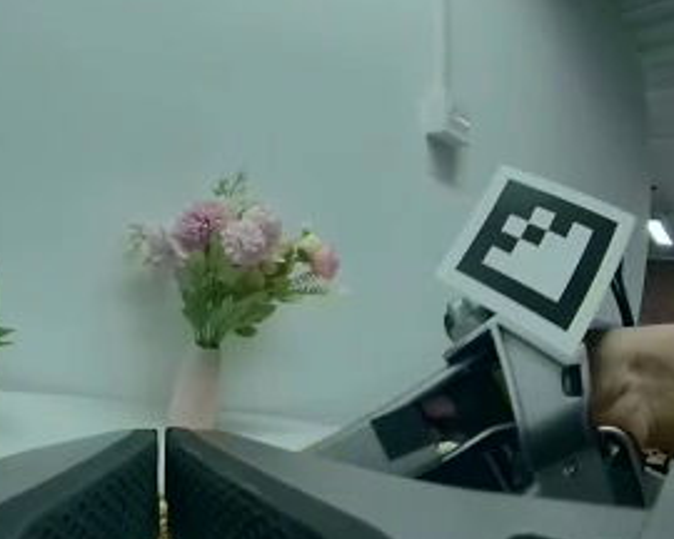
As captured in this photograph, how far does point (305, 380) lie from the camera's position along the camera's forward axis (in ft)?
2.208

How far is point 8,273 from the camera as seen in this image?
0.350 meters

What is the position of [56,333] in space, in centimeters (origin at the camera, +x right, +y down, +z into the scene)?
(-35.9, 9.3, 39.9)

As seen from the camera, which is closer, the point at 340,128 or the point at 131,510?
the point at 131,510

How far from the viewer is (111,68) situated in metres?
0.407

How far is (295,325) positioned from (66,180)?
429 mm

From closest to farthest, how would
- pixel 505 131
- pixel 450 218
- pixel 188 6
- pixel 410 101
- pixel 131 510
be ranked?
1. pixel 131 510
2. pixel 188 6
3. pixel 410 101
4. pixel 450 218
5. pixel 505 131

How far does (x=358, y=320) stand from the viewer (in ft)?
2.403

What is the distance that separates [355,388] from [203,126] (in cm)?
55.1

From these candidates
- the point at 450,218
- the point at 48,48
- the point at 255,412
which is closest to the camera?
the point at 48,48

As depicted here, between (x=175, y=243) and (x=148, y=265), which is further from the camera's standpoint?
(x=148, y=265)

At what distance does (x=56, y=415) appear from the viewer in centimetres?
36.3

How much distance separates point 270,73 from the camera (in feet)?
1.859

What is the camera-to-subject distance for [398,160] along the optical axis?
29.98 inches

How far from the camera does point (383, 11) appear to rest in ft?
2.368

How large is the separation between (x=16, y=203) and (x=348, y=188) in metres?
0.536

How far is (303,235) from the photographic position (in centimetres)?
51.9

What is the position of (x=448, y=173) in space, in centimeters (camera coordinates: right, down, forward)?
(24.7, -20.3, 86.7)

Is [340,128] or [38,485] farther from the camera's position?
[340,128]

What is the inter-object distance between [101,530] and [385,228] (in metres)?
0.715

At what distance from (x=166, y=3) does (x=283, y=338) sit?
56.2 centimetres

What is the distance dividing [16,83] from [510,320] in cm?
55.4

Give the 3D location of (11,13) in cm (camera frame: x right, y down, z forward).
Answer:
(-39.1, -35.6, 30.6)
